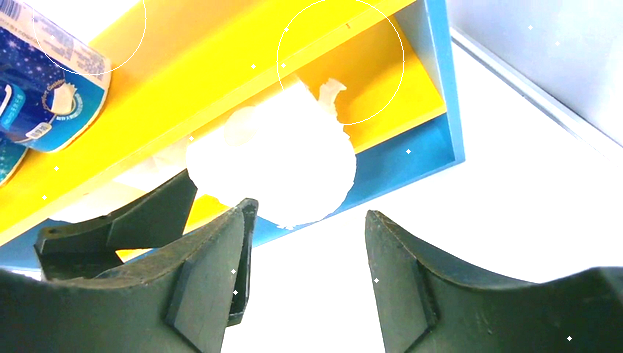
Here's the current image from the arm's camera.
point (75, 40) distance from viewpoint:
279 mm.
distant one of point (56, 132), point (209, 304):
Point (56, 132).
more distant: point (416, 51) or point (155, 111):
Point (416, 51).
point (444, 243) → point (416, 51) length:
218 mm.
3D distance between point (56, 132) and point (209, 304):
268 mm.
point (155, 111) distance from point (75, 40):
117 mm.
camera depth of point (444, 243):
374 mm.
